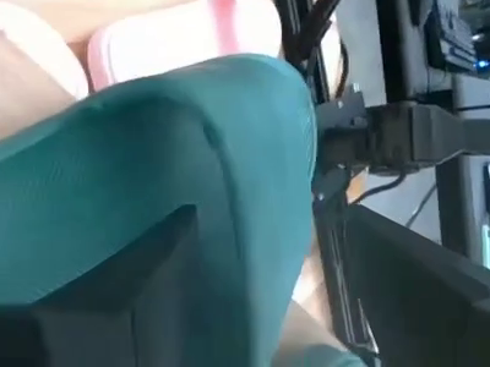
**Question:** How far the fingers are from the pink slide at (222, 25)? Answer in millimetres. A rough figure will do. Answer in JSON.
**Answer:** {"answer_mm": 307}

